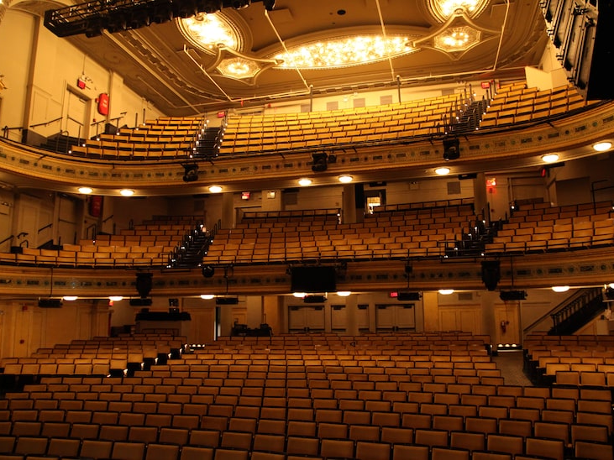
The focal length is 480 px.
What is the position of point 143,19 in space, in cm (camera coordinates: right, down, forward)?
(-334, -429, 968)

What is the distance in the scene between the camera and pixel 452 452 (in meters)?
4.99

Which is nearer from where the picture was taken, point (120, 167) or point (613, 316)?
point (613, 316)

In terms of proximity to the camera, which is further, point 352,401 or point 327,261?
point 327,261

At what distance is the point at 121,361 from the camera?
1052 cm

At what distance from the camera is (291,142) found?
15510 mm

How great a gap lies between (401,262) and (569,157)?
528cm

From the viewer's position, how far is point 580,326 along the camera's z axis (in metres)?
14.5

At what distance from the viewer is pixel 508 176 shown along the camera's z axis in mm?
18905

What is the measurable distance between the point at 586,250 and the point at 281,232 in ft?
27.7

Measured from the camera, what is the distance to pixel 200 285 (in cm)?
1328

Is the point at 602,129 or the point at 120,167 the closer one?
the point at 602,129

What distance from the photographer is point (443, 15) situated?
1475 centimetres

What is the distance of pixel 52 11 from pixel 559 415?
12.8 m

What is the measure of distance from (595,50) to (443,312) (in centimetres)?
1576

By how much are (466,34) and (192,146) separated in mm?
9842

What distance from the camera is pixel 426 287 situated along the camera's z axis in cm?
1213

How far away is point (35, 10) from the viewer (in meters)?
13.9

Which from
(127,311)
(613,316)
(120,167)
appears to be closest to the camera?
(613,316)

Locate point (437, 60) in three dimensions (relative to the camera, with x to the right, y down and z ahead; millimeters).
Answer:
(4749, -6180, 17487)

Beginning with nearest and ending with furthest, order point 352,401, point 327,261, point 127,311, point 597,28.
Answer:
point 597,28 < point 352,401 < point 327,261 < point 127,311

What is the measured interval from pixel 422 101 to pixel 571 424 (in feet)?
44.0

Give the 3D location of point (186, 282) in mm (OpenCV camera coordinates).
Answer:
(-3376, 1474, 13354)
